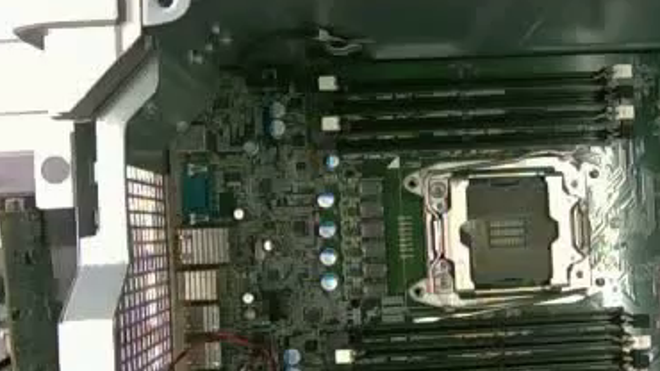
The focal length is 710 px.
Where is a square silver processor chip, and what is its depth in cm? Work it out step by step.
Pixel: (507, 223)
Edges: (427, 236), (588, 228)
Span in the image = √((588 − 427)² + (236 − 228)²) = 161 px
Real span ≈ 8.3 cm
Distance = focal length × real span ÷ span in the image = 710 × 8.3 ÷ 161 = 36.6 cm
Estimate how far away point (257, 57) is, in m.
0.320
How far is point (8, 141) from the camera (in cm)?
37.7
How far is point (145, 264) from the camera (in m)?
0.289
